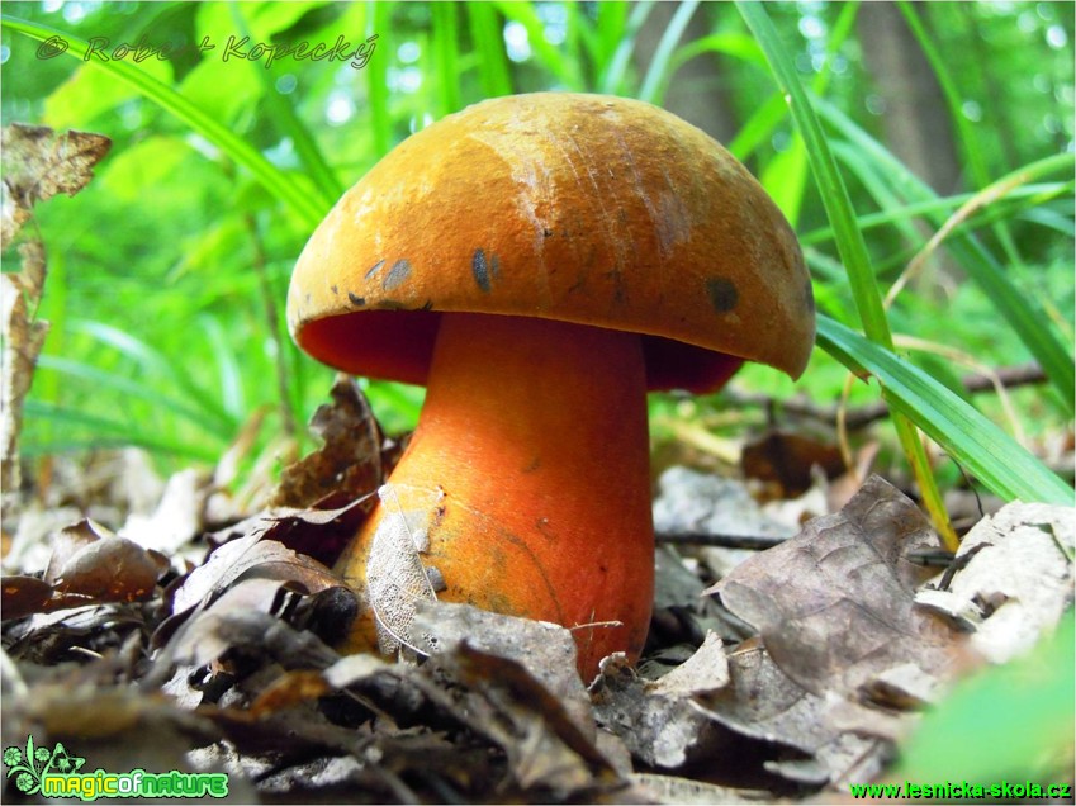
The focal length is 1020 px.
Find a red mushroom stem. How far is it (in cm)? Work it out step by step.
Location: (535, 478)
Edges: (499, 316), (581, 671)
Apparent size = √((581 - 499)² + (671 - 316)²) = 364 px
Physical size ≈ 7.0 cm
Distance from the camera = focal length × physical size / apparent size = 1020 × 7.0 / 364 = 19.6 cm
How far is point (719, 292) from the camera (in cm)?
17.5
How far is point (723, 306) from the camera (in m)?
0.175
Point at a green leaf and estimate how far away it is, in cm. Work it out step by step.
Location: (976, 265)
Edges: (821, 100), (1075, 394)
Apparent size = √((1075 - 821)² + (394 - 100)²) = 389 px
Physical size ≈ 9.6 cm
Distance from the camera = focal length × physical size / apparent size = 1020 × 9.6 / 389 = 25.2 cm
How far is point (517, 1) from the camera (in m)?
0.294
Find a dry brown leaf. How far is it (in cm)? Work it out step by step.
Location: (843, 596)
Edges: (762, 634), (937, 545)
Apparent size = √((937 - 762)² + (634 - 545)²) = 196 px
Physical size ≈ 3.2 cm
Distance from the camera = focal length × physical size / apparent size = 1020 × 3.2 / 196 = 16.7 cm
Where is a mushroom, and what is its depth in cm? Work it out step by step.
Location: (541, 341)
Edges: (404, 640), (617, 98)
Apparent size = √((617 - 404)² + (640 - 98)²) = 582 px
Physical size ≈ 10.6 cm
Distance from the camera = focal length × physical size / apparent size = 1020 × 10.6 / 582 = 18.6 cm
